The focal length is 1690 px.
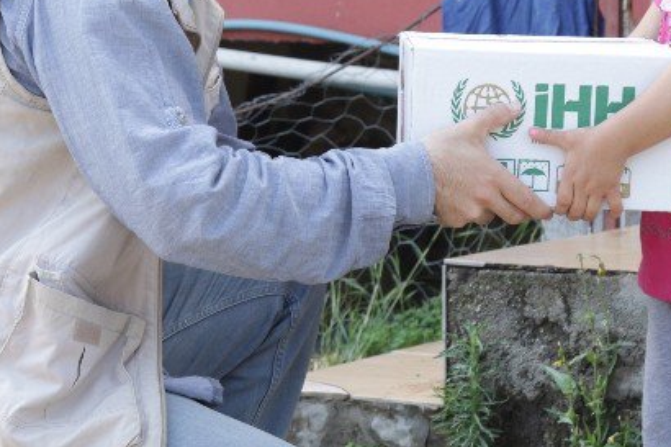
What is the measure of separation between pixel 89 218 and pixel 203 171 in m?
0.21

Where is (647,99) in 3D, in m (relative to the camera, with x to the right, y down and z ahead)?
(0.40, -0.16, 2.17)

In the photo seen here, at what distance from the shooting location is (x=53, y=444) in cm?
216

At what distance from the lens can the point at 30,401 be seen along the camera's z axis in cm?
214

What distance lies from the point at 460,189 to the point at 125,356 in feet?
1.63

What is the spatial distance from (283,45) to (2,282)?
11.4 feet

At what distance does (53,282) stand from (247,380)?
0.58 metres

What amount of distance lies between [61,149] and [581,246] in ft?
5.65

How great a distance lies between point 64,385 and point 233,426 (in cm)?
27

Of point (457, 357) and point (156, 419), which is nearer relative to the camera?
point (156, 419)

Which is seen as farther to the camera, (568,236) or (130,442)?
(568,236)

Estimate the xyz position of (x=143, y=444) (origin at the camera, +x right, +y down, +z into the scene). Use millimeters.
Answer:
(-248, 284, 2199)

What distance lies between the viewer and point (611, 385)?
11.1ft

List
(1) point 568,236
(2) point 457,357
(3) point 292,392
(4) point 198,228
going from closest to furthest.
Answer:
(4) point 198,228 → (3) point 292,392 → (2) point 457,357 → (1) point 568,236

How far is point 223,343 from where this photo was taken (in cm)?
261

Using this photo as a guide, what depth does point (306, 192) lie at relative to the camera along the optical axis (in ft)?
6.92

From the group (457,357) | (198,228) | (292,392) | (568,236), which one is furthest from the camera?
(568,236)

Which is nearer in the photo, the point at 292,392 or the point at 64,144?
the point at 64,144

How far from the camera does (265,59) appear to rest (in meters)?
5.33

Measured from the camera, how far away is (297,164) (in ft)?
6.98

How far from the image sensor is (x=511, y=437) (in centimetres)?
353

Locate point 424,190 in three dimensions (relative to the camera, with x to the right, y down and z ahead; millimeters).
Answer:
(113, -42, 2140)

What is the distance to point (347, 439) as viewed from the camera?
12.1ft
